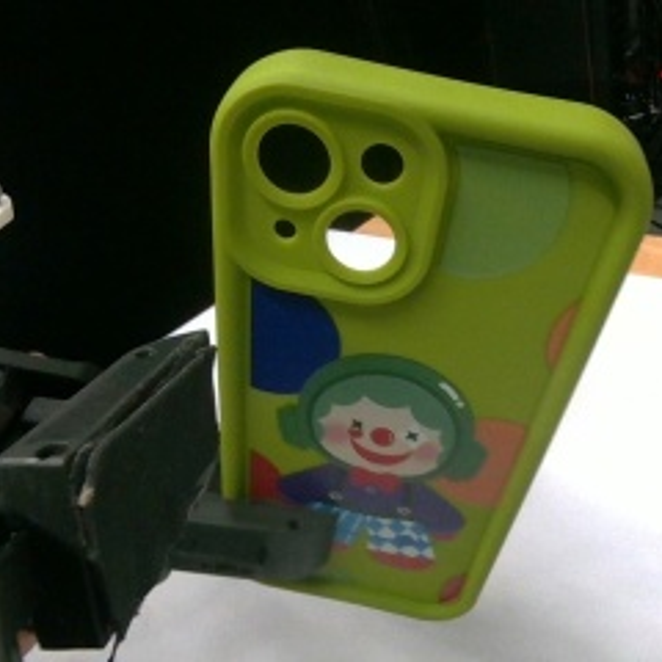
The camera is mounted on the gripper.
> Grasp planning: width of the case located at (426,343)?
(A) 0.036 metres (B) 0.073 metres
B
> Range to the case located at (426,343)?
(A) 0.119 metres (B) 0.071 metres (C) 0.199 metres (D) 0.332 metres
A
